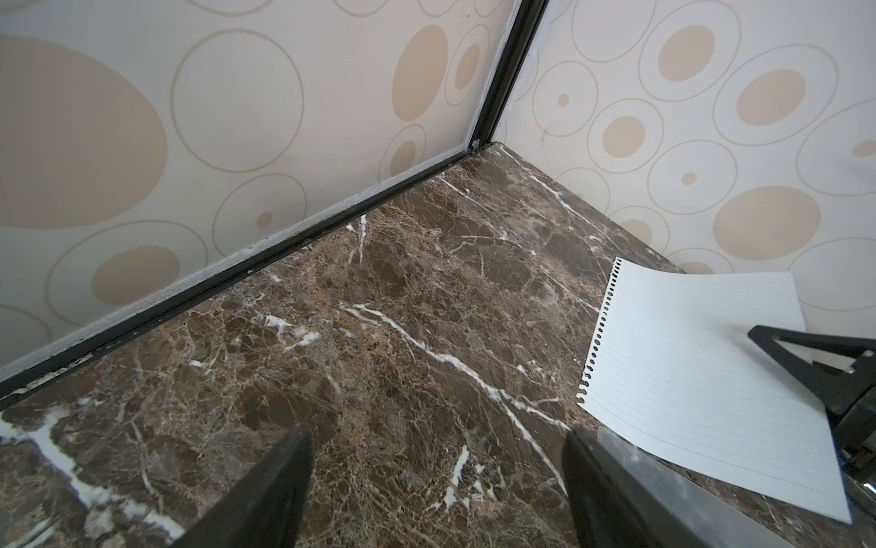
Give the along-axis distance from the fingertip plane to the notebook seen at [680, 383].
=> 18.1 centimetres
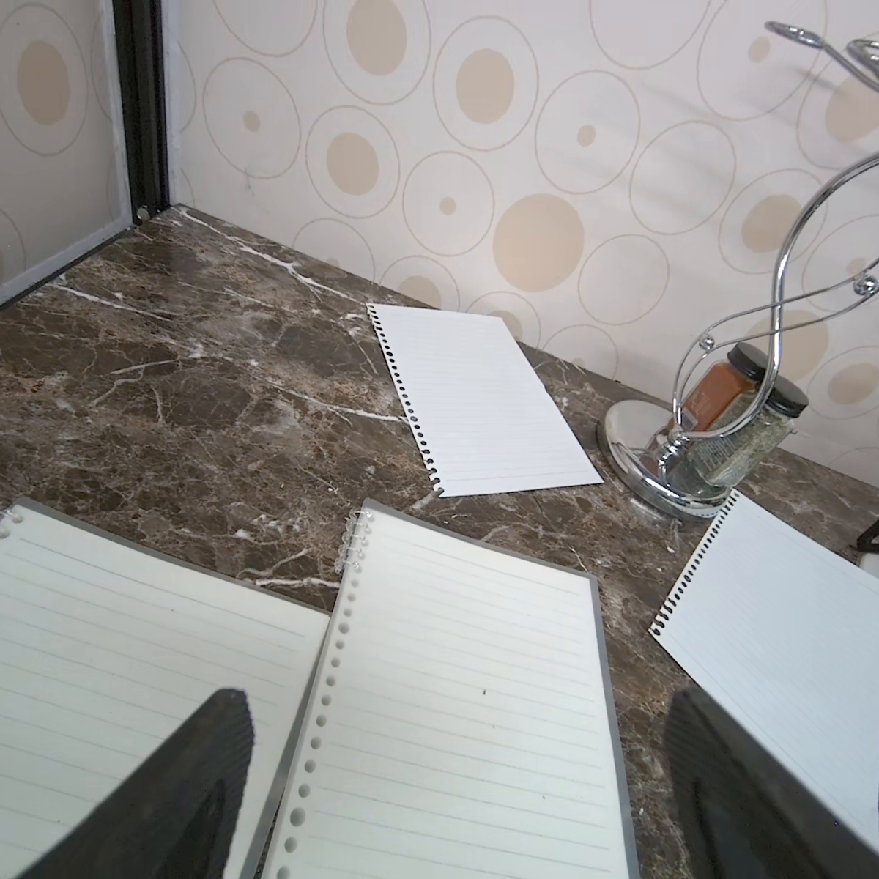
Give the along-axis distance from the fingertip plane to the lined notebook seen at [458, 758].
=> 10.0 centimetres
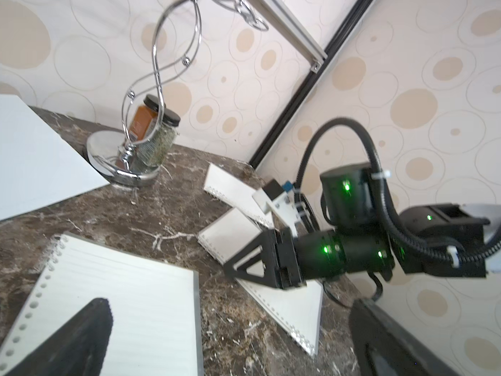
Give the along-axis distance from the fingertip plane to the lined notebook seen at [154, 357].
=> 8.3 centimetres
